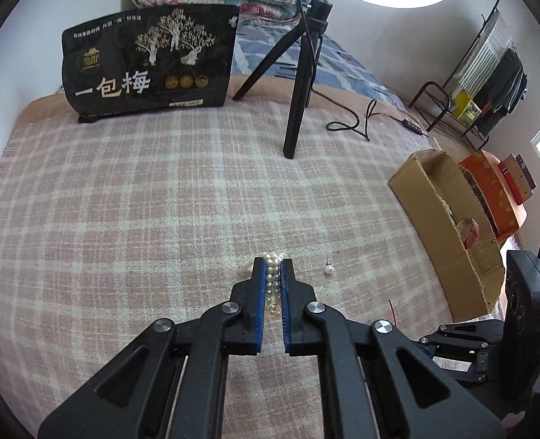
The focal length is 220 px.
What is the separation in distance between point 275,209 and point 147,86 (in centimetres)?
22.1

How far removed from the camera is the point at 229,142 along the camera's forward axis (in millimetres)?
244

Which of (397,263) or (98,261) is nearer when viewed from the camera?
(98,261)

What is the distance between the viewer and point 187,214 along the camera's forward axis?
7.39 inches

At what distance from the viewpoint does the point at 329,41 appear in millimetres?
782

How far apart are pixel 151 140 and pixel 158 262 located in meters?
0.146

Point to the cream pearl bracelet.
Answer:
[273,280]

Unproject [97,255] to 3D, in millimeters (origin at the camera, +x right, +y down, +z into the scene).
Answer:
(-150, 33, 145)

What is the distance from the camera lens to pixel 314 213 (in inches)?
8.92

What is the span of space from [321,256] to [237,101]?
247mm

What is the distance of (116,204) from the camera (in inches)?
6.71

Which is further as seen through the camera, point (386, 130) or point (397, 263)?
point (386, 130)

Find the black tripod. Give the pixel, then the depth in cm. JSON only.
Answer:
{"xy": [298, 92], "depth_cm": 21.9}

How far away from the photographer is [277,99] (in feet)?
1.040

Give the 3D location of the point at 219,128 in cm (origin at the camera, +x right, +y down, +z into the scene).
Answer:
(-6.3, -11.2, 25.0)

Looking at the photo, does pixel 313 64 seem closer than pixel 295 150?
Yes

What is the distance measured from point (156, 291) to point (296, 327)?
128 mm

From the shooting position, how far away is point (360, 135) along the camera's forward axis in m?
0.328

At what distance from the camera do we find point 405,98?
5.127ft
